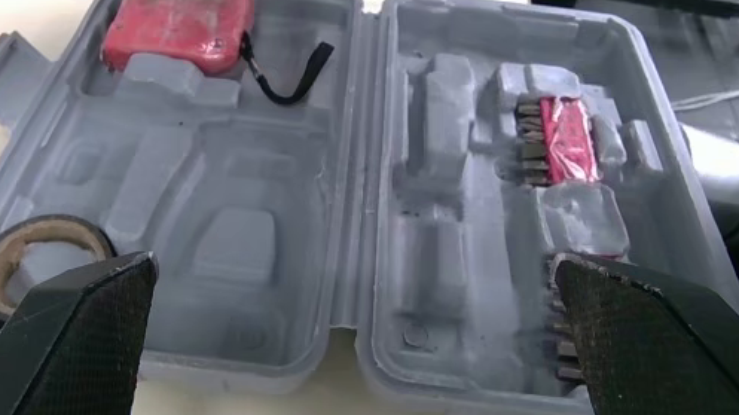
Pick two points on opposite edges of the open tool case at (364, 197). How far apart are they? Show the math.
True size ≈ 25.0 cm
Opposite edges: (1, 155), (718, 238)
Size in the image = sqrt((718 - 1)^2 + (238 - 155)^2) = 722 px
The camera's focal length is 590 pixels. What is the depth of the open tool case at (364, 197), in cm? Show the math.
Distance = focal length * true size / size in the image = 590 * 25.0 / 722 = 20.4 cm
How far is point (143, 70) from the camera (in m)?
0.239
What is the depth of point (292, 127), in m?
0.234
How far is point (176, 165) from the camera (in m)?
0.217
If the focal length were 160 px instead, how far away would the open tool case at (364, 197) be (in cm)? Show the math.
Distance = focal length * true size / size in the image = 160 * 25.0 / 722 = 5.5 cm
